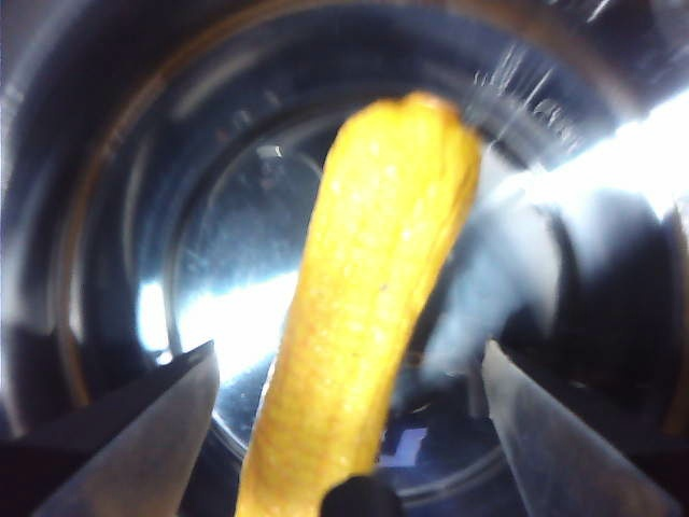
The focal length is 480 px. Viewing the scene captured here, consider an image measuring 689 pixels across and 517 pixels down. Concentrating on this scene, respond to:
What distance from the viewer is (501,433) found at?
120mm

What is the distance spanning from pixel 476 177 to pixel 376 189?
0.089ft

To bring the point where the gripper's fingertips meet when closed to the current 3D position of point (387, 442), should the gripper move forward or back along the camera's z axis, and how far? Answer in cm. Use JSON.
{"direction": "forward", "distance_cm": 2.5}

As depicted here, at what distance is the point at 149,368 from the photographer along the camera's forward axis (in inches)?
6.35

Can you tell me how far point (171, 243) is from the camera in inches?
6.39

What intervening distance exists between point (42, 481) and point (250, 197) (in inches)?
4.22

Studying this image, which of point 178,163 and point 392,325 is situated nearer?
point 392,325

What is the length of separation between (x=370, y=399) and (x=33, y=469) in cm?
6.6

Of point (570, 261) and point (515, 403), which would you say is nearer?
point (515, 403)

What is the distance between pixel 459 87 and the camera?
0.143 meters

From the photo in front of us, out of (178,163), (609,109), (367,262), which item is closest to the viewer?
(367,262)

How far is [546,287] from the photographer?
0.149 metres

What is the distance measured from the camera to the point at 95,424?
8.4 cm

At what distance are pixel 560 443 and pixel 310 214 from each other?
9.6 cm

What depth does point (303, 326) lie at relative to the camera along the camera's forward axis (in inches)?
4.41

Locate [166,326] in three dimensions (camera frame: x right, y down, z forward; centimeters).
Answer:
(-6.3, 2.4, 16.4)

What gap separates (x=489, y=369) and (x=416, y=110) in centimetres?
6.8

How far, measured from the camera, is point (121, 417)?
0.286ft

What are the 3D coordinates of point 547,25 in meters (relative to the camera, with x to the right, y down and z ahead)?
(0.050, -0.060, 0.126)

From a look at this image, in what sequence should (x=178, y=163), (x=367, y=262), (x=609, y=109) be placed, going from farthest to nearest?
(x=178, y=163) > (x=609, y=109) > (x=367, y=262)

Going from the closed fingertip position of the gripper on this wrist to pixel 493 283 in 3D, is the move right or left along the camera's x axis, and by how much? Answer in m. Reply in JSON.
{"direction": "right", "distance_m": 0.044}

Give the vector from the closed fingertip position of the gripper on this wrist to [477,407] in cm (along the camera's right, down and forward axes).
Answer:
(3.9, 2.2, 2.0)

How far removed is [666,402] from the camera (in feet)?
0.413

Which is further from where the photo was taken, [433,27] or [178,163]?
[178,163]

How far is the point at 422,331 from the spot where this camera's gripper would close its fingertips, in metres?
0.030

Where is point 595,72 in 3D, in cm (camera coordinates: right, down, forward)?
(6.4, -4.9, 12.9)

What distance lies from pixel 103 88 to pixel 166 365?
74 millimetres
